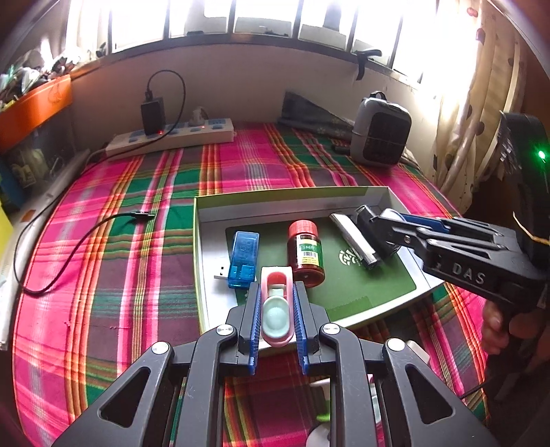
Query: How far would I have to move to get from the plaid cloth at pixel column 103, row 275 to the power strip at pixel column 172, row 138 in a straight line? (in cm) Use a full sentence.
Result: Measured in 3D, the distance from the plaid cloth at pixel column 103, row 275 to the power strip at pixel column 172, row 138 is 26.9 cm.
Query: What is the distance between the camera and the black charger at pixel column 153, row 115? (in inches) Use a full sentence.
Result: The camera sees the black charger at pixel column 153, row 115 at a depth of 11.7 in.
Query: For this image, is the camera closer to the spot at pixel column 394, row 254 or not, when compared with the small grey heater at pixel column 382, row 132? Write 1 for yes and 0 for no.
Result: 1
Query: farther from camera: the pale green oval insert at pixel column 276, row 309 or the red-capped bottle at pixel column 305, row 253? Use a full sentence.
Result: Measured from the camera, the farther of the pale green oval insert at pixel column 276, row 309 and the red-capped bottle at pixel column 305, row 253 is the red-capped bottle.
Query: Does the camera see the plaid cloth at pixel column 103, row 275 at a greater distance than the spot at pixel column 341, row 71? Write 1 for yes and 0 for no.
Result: 0
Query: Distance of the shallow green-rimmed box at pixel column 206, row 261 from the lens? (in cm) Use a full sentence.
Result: The distance between the lens and the shallow green-rimmed box at pixel column 206, row 261 is 18.8 cm.
